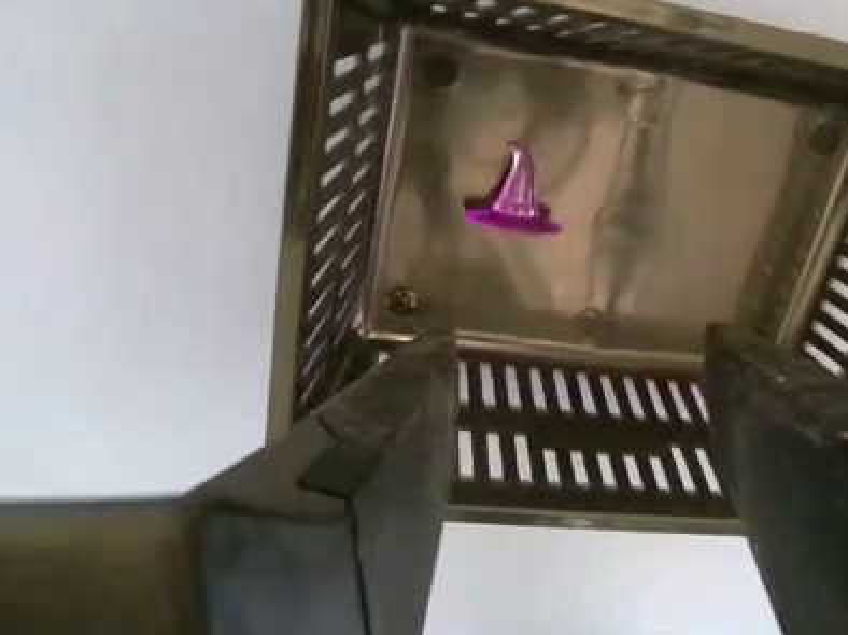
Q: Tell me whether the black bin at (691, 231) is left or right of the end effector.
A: right
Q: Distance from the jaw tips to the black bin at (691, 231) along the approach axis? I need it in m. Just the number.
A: 0.080
